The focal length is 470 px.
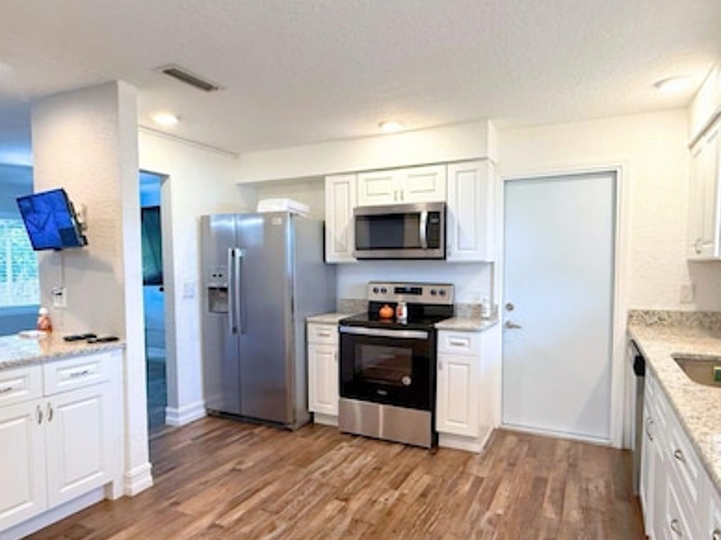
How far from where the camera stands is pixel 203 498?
2.67 meters

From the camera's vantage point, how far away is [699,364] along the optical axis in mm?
2362

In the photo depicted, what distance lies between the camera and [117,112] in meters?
2.75

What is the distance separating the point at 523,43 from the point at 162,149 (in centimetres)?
281

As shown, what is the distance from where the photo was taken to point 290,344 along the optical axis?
3.83m

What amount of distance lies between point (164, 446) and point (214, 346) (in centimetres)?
94

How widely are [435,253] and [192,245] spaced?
211 centimetres

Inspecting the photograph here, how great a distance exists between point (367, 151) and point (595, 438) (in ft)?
9.48

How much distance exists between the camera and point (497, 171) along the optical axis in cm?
379

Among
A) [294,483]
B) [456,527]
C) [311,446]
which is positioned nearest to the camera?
[456,527]

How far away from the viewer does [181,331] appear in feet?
13.1

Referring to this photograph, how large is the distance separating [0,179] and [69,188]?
4174mm

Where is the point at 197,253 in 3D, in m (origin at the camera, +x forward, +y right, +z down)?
(4.15, -1.45, -0.14)

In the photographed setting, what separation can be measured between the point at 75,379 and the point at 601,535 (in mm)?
2855

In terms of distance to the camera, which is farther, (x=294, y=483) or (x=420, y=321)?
(x=420, y=321)

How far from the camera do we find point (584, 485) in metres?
2.86

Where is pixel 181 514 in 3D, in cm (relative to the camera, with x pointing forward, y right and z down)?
(250, -99, 135)

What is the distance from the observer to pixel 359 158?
13.2ft

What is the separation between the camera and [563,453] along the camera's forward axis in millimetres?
3358

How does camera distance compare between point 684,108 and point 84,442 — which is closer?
point 84,442

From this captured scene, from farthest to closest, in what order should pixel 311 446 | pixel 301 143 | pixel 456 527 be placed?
pixel 301 143, pixel 311 446, pixel 456 527

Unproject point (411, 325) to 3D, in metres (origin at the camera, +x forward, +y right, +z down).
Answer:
(3.54, 0.38, 0.43)

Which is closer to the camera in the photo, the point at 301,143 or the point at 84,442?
the point at 84,442
